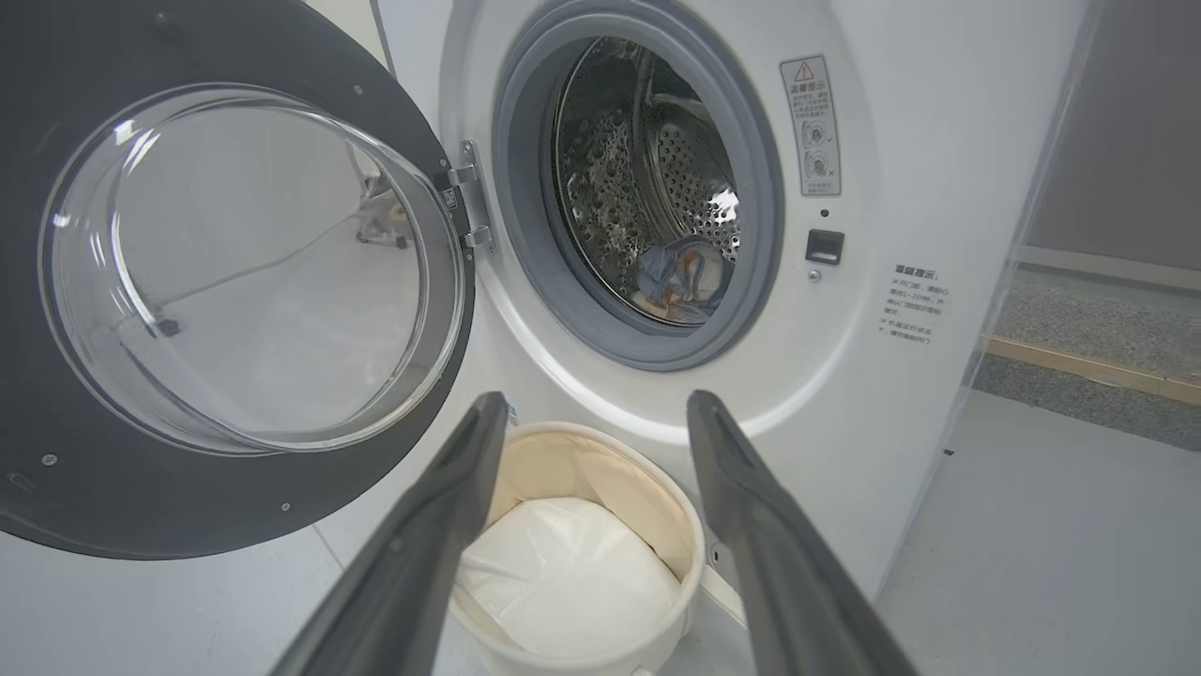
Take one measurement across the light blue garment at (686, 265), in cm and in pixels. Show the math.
True size ~ 10.5 cm
Edges: (665, 308), (700, 238)
Size in pixels = sqrt((700 - 665)**2 + (308 - 238)**2) = 78 px
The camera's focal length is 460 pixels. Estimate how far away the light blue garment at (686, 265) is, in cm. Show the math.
Depth = focal length * true size / size in pixels = 460 * 10.5 / 78 = 61.9 cm
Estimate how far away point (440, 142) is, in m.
0.52
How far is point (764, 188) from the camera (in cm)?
31.4
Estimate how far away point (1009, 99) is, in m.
0.20
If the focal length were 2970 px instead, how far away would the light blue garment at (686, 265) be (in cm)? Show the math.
Depth = focal length * true size / size in pixels = 2970 * 10.5 / 78 = 399.8 cm
